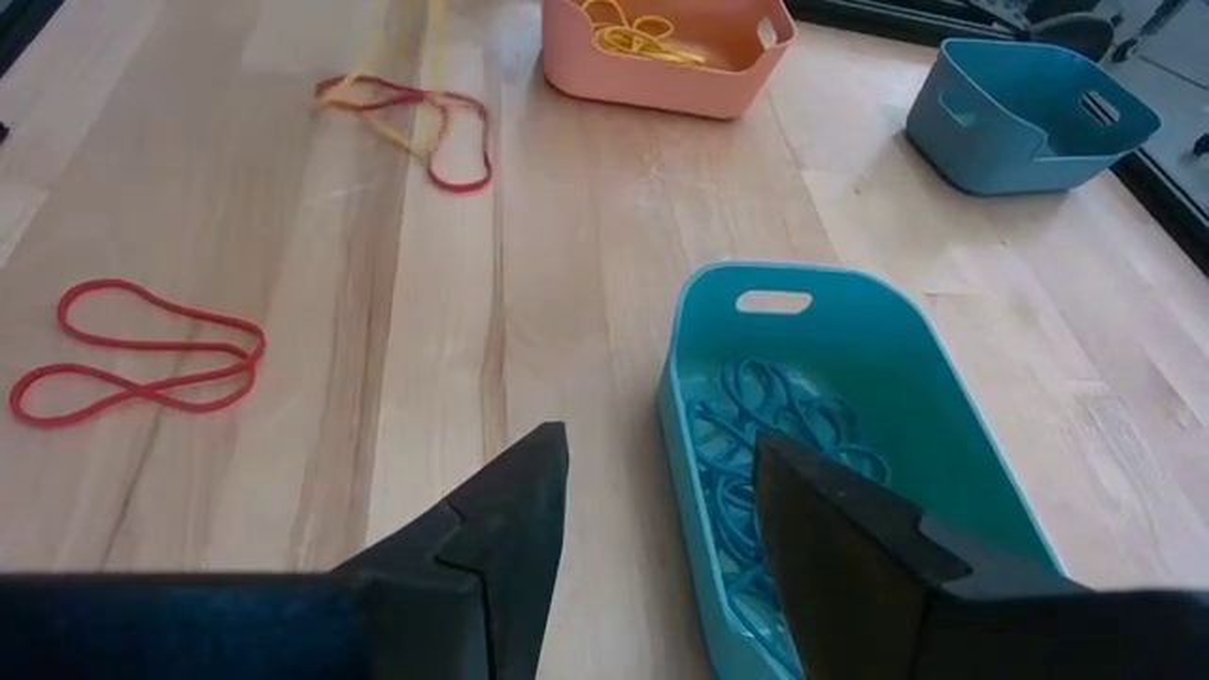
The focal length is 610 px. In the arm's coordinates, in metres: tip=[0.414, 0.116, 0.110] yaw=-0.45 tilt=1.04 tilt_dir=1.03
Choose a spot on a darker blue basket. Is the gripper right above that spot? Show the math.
Darker blue basket: pixel (1002, 148)
Going straight down, the gripper lands at: (580, 623)
Offset right in the picture ≈ 0.257 m
Offset up in the picture ≈ 0.283 m
Picture right, in the arm's axes = (cos(yaw), sin(yaw)) = (cos(-0.45), sin(-0.45)) = (0.900, -0.435)
Picture up, in the arm's axes = (-sin(yaw), cos(yaw)) = (0.435, 0.900)
Move = offset right · picture right + offset up · picture up = 0.257 · (0.900, -0.435) + 0.283 · (0.435, 0.900) = (0.354, 0.143) m
New position = tip + move = (0.414, 0.116) + (0.354, 0.143) = (0.768, 0.259) m
Length of the move = √(0.354² + 0.143²) = 0.382 m
Lined up (within 0.02 m)? 0.382 ≥ 0.02, so no
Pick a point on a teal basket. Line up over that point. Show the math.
Teal basket: pixel (854, 346)
Going straight down, the gripper lands at: (580, 623)
Offset right in the picture ≈ 0.111 m
Offset up in the picture ≈ 0.108 m
Picture right, in the arm's axes = (cos(yaw), sin(yaw)) = (cos(-0.45), sin(-0.45)) = (0.900, -0.435)
Picture up, in the arm's axes = (-sin(yaw), cos(yaw)) = (0.435, 0.900)
Move = offset right · picture right + offset up · picture up = 0.111 · (0.900, -0.435) + 0.108 · (0.435, 0.900) = (0.147, 0.049) m
New position = tip + move = (0.414, 0.116) + (0.147, 0.049) = (0.561, 0.165) m
Length of the move = √(0.147² + 0.049²) = 0.155 m
Lined up to begin with (within 0.02 m)? 0.155 ≥ 0.02, so no
